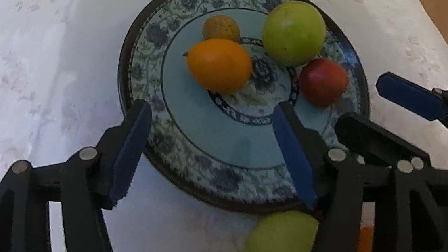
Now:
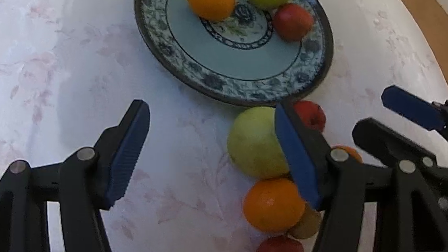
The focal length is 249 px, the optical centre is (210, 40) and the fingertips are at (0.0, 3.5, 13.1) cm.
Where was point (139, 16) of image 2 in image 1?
[126, 98]
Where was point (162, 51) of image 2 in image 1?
[159, 147]
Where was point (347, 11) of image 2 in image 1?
[376, 41]
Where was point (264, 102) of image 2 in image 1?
[290, 200]
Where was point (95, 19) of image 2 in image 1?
[73, 95]
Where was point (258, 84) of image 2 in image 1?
[282, 172]
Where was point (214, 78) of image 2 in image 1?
[227, 174]
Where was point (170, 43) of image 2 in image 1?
[169, 131]
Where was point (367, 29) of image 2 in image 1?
[399, 62]
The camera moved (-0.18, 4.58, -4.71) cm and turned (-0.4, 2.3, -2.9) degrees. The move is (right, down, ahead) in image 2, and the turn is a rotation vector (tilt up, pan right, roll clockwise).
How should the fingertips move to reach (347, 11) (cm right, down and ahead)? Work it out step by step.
In image 1: (376, 41)
Lens distortion: too large to triangulate
Estimated depth ≈ 27.0 cm
Right of the camera ≈ 16.8 cm
Down from the camera ≈ -3.6 cm
Offset = (right, down, depth) - fingertips = (16.8, -3.6, 27.0) - (0.0, 3.5, 13.1) = (16.8, -7.1, 13.9) cm
Would closing now pinch that exact spot? no
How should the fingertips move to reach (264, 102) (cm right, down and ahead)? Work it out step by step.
In image 1: (290, 200)
Lens distortion: too large to triangulate
Estimated depth ≈ 15.6 cm
Right of the camera ≈ 3.5 cm
Down from the camera ≈ 4.1 cm
Offset = (right, down, depth) - fingertips = (3.5, 4.1, 15.6) - (0.0, 3.5, 13.1) = (3.5, 0.6, 2.5) cm
Would closing now pinch that exact spot? no
